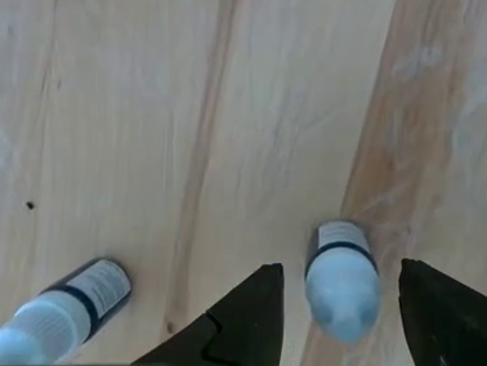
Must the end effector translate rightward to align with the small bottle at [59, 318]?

no

